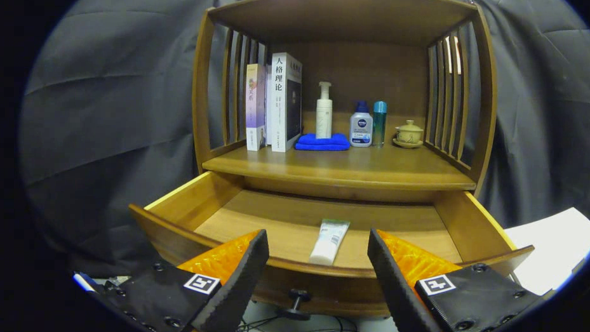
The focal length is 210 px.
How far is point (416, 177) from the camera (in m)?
0.334
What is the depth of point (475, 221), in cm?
23.5
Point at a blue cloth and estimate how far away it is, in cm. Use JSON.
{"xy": [308, 143], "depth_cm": 50.9}
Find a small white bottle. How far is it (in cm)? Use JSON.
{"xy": [359, 119], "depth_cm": 53.2}
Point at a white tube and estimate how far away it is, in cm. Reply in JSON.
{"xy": [334, 227], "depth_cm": 34.1}
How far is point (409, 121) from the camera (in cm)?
55.0
